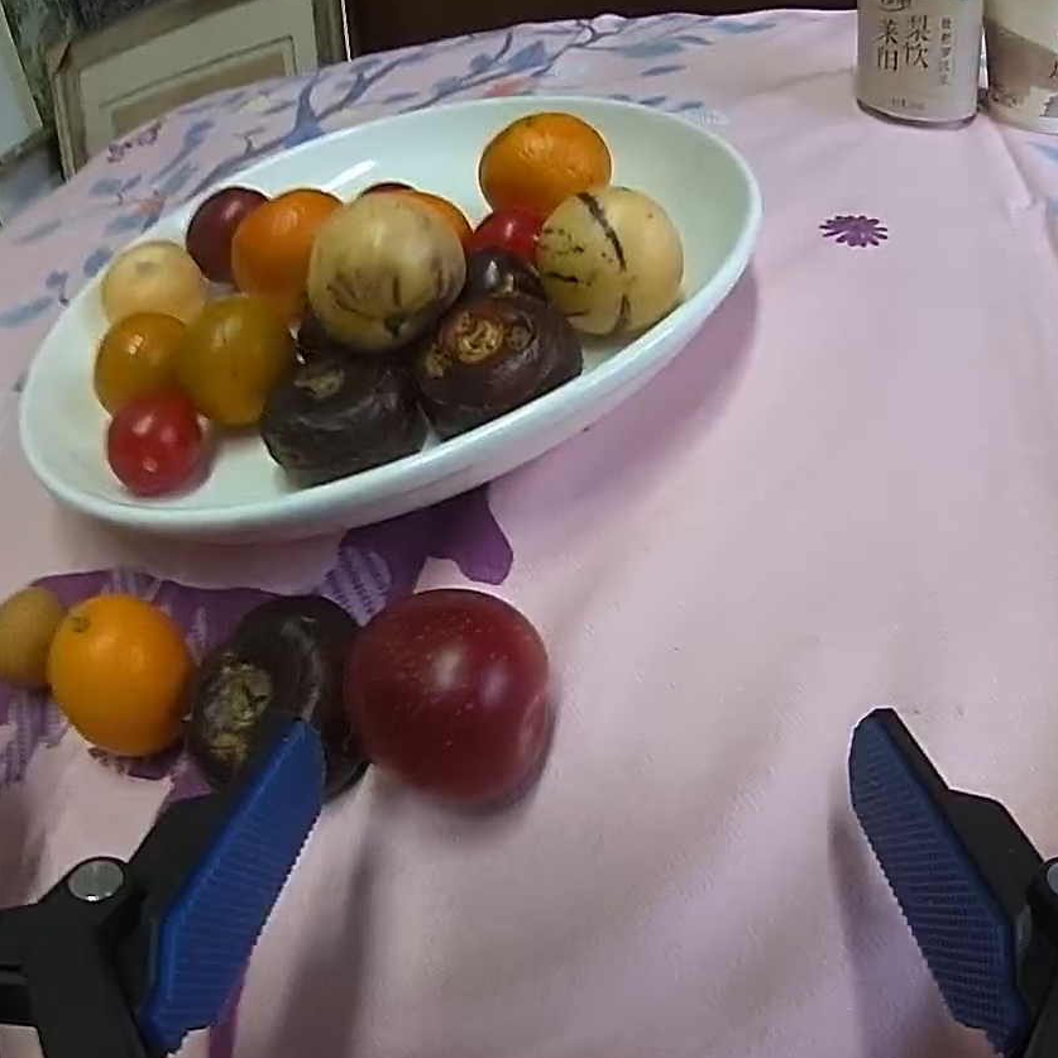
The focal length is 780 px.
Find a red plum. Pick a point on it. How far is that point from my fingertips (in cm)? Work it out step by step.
Where the fingertips would meet: pixel (595, 729), depth ≈ 12.9 cm
Red plum: pixel (449, 695), depth ≈ 12.6 cm
Ahead = object depth - fingertip depth = 12.6 - 12.9 = -0.3 cm
Right of the fingertips ≈ -2.4 cm
Down from the fingertips ≈ -0.7 cm
Straight-line distance = √(ahead² + right² + down²) = √((-0.3)² + (-2.4)² + (-0.7)²) = 2.5 cm
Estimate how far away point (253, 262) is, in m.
0.233
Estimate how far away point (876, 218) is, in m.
0.270
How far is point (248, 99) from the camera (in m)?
0.510
